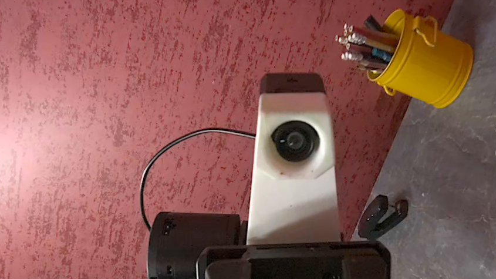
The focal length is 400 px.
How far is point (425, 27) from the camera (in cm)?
51.5
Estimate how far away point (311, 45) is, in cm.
64.1
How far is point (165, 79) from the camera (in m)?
0.625
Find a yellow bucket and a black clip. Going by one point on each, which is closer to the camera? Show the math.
Yellow bucket: at (426, 72), depth ≈ 53.1 cm
Black clip: at (375, 224), depth ≈ 63.2 cm
Depths: 53.1 < 63.2
Closer: yellow bucket
